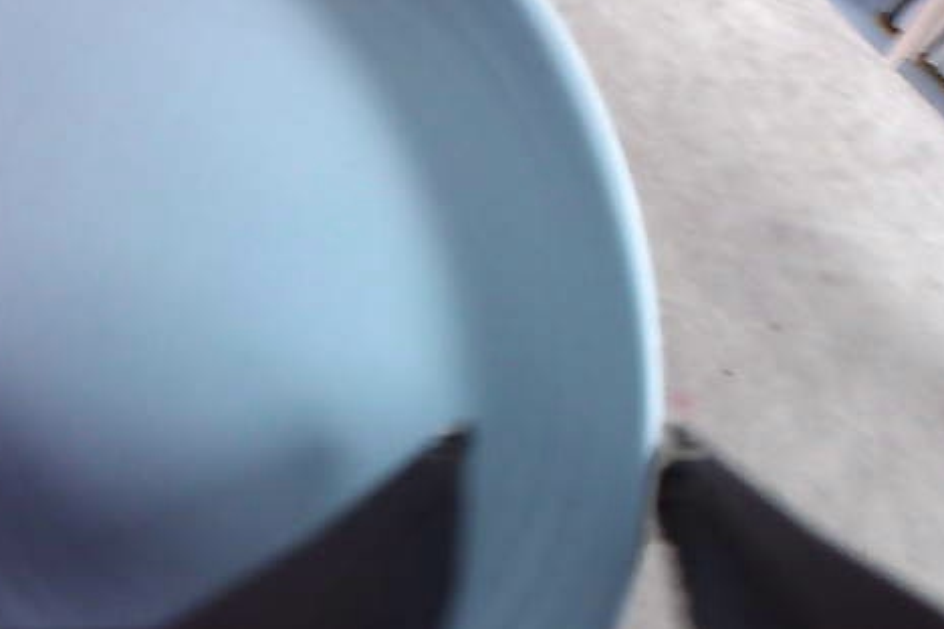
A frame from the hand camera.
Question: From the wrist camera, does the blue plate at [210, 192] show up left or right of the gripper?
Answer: left

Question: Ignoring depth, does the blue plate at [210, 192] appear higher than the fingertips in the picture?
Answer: yes

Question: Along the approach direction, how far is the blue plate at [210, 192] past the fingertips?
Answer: 5.0 cm

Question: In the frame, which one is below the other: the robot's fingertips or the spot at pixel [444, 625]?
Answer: the spot at pixel [444, 625]

